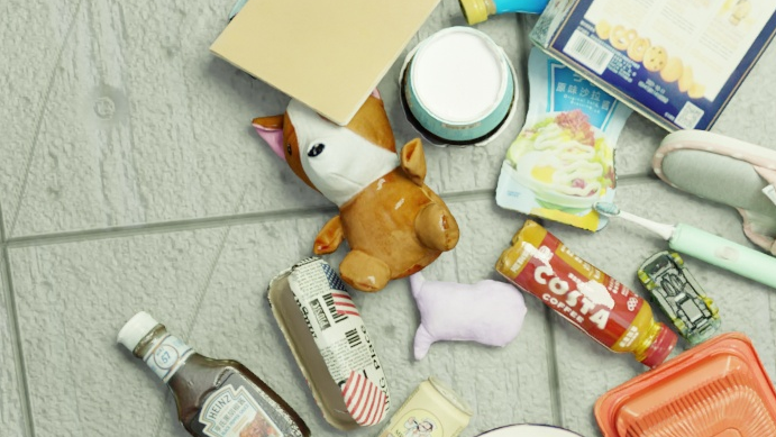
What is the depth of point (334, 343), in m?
0.890
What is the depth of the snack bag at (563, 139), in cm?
93.4
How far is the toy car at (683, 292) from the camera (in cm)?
94.9
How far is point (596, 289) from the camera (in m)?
0.910
